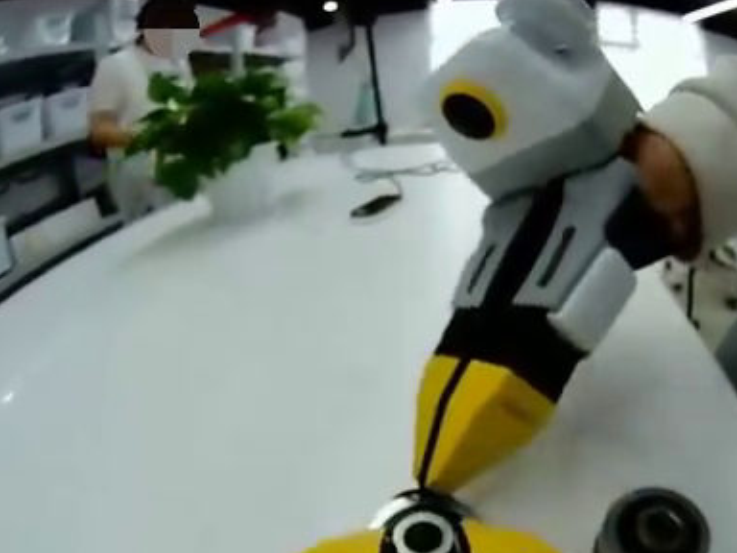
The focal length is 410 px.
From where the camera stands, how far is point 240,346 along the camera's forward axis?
0.28 metres

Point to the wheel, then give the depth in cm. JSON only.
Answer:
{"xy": [423, 542], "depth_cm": 11.1}

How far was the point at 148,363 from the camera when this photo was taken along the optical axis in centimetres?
27.9

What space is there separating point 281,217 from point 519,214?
540 mm

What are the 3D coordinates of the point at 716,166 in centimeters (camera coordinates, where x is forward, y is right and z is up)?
(12.1, 14.2, 5.5)

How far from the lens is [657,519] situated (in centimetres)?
9.1

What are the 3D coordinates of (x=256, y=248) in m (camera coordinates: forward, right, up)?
(0.511, -0.144, 0.038)

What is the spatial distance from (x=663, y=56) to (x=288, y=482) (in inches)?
222.49

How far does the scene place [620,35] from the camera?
364.4 cm

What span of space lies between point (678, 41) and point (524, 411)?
574.5cm

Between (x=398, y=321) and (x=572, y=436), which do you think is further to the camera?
(x=398, y=321)

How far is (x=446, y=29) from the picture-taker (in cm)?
435.7

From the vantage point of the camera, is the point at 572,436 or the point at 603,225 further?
the point at 572,436

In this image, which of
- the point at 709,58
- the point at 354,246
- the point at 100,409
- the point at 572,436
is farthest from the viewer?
the point at 709,58

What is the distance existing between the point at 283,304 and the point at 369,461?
7.65 inches

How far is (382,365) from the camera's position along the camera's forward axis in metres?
0.23

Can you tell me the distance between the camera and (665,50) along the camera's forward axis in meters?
3.46

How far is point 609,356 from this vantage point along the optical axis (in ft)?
0.68
